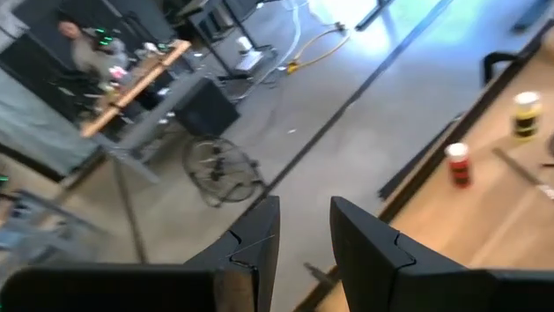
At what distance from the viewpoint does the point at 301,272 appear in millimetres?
1516

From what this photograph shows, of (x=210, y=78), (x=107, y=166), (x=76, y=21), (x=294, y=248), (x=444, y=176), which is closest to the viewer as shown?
(x=444, y=176)

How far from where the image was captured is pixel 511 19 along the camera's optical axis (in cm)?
190.4

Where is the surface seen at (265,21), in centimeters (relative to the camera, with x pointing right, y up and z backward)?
(-17.5, 203.6, -432.9)

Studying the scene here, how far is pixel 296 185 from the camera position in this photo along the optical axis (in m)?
1.936

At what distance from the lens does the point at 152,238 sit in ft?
7.817

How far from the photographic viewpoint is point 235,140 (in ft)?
8.782

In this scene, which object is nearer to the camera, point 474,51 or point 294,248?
point 294,248

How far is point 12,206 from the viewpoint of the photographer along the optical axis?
7.825 ft

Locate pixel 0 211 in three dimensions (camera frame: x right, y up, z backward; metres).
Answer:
(-2.201, -0.439, -2.247)

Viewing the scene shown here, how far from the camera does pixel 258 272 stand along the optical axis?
6.1 centimetres

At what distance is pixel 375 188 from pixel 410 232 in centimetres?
112.1

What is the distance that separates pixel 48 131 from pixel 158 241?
303.4 cm

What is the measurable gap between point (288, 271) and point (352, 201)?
0.532 meters

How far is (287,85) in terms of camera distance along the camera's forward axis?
2.849m

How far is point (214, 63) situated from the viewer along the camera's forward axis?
3.629 metres

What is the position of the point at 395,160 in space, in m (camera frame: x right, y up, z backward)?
(0.691, -0.029, -1.666)

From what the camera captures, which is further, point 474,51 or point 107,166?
point 107,166

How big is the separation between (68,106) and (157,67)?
6.704ft

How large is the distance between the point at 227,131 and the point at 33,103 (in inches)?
116.14

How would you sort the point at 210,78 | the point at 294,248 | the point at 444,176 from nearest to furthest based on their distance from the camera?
the point at 444,176 → the point at 294,248 → the point at 210,78

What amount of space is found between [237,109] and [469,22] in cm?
212.2

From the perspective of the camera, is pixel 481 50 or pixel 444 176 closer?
pixel 444 176
